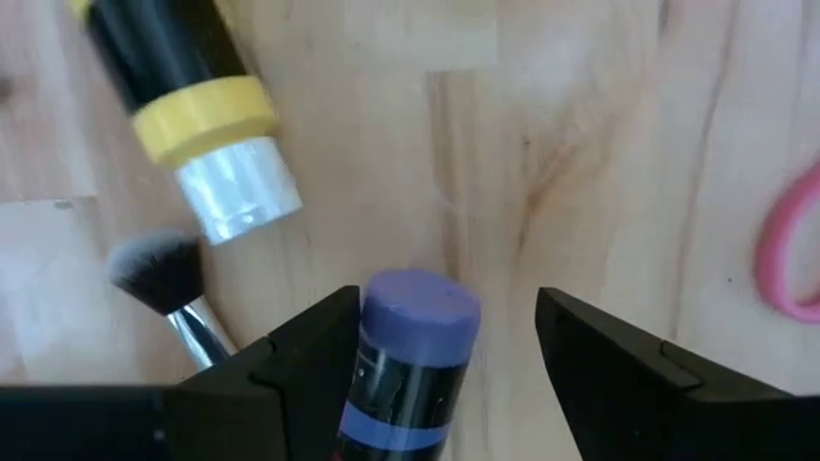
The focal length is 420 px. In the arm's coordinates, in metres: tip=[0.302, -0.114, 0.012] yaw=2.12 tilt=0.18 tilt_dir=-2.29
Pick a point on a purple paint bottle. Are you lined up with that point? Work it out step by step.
Purple paint bottle: pixel (419, 309)
Going straight down, the gripper lands at: (450, 302)
Gap right in the picture ≈ -0.008 m
Gap up in the picture ≈ 0.002 m
Picture right, in the arm's axes = (cos(yaw), sin(yaw)) = (cos(2.12), sin(2.12)) = (-0.522, 0.853)
Picture up, in the arm's axes = (-sin(yaw), cos(yaw)) = (-0.853, -0.522)
Move = gap right * picture right + gap up * picture up = -0.008 * (-0.522, 0.853) + 0.002 * (-0.853, -0.522) = (0.002, -0.008) m
Goal = tip + move = (0.302, -0.114) + (0.002, -0.008) = (0.304, -0.122) m
Distance to move = sqrt(0.002^2 + (-0.008)^2) = 0.008 m
Lined up (within 0.02 m)? 0.008 < 0.02, so yes
